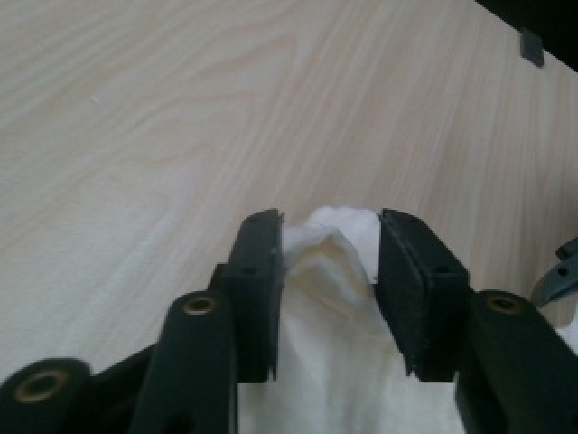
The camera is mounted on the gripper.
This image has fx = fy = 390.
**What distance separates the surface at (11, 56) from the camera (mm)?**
Estimated at 148 mm.

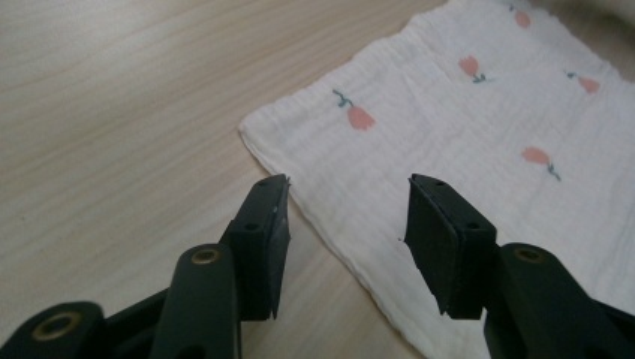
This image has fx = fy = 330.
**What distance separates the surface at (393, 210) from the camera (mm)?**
Estimated at 154 mm.

